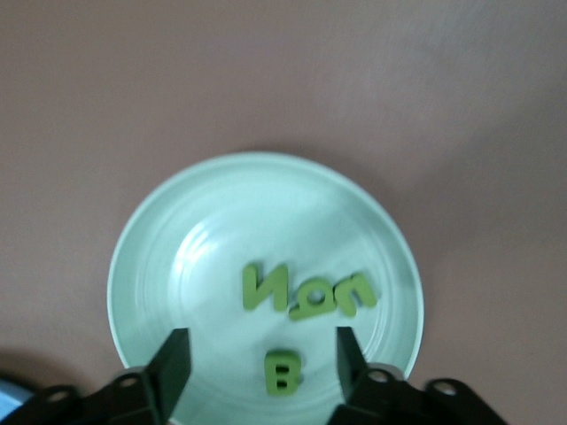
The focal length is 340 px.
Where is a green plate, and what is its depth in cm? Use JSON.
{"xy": [268, 210], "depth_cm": 23.9}
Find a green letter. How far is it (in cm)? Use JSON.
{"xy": [357, 285], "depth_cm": 23.7}
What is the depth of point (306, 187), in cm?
22.8
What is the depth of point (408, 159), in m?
0.233
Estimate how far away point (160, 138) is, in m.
0.248
